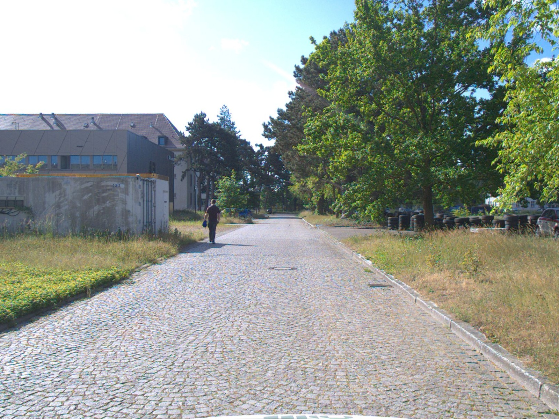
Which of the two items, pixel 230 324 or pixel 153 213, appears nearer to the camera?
pixel 230 324

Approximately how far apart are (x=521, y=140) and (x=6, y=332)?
24.5ft

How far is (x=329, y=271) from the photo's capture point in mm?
14169

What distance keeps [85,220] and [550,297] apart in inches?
708

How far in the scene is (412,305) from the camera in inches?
364

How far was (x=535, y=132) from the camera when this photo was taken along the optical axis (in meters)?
8.57

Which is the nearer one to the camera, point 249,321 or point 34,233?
point 249,321

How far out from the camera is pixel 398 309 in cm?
885

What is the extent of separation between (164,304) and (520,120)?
6329 millimetres

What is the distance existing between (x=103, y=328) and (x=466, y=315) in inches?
189

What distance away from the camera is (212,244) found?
2323cm

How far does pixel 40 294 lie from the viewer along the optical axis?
350 inches

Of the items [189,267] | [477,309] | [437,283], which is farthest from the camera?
[189,267]

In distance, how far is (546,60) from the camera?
8.27 m

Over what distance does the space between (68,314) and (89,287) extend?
2.34 metres

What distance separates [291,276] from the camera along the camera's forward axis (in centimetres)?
1291

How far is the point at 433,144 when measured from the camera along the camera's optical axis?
21475mm

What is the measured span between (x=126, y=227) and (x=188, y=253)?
12.7ft

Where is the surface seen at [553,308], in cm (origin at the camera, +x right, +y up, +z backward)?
(343, -118, -707)

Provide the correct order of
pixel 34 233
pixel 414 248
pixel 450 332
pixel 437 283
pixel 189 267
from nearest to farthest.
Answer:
1. pixel 450 332
2. pixel 437 283
3. pixel 189 267
4. pixel 414 248
5. pixel 34 233

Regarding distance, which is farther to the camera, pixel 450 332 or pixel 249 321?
pixel 249 321

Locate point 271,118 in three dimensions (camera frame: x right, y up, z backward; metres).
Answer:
(-0.62, 7.33, -47.49)

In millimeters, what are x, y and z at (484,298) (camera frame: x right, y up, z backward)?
(2540, -1053, -7021)
